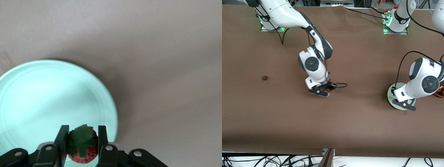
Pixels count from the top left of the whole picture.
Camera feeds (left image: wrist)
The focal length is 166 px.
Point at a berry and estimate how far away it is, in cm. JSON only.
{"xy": [81, 144], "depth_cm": 13.7}
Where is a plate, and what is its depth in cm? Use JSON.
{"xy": [31, 104], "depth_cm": 25.9}
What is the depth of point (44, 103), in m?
0.26
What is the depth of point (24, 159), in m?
0.11
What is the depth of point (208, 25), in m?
0.25
